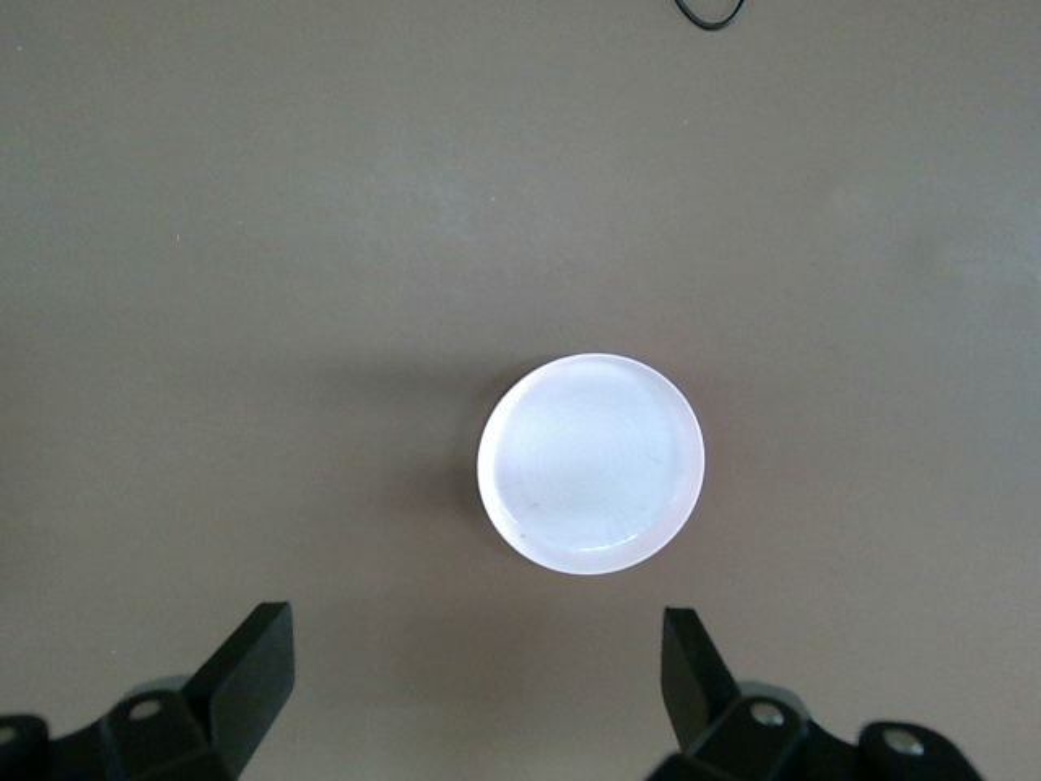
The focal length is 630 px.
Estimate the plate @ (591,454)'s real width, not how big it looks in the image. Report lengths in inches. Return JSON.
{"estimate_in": 7.2}

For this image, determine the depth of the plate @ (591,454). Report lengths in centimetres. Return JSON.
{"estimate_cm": 52.4}

